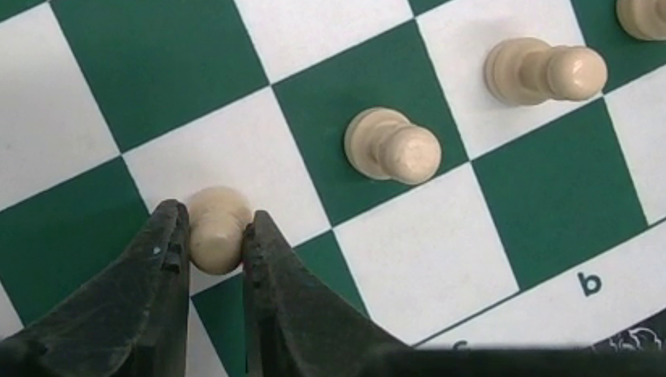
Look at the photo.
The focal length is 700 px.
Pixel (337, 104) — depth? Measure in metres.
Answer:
0.162 metres
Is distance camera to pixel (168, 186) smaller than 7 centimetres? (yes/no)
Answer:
No
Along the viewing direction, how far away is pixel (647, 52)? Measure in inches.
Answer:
7.1 inches
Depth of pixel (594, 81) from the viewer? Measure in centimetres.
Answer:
14.8 centimetres
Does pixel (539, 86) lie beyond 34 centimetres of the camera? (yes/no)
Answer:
No
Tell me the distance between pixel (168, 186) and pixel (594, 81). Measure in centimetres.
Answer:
9.2 centimetres
